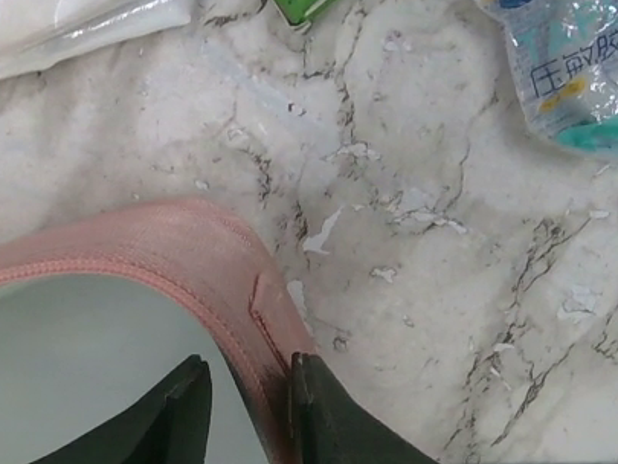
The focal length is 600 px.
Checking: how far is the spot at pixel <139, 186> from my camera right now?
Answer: 206mm
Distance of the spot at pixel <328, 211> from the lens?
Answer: 206mm
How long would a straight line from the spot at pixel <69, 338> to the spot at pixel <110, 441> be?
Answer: 141mm
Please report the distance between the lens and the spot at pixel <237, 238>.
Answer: 180mm
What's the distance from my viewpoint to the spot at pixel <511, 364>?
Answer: 215mm
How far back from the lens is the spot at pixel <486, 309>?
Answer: 211mm
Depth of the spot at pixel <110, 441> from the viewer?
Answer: 85mm
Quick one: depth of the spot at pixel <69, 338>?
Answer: 213mm
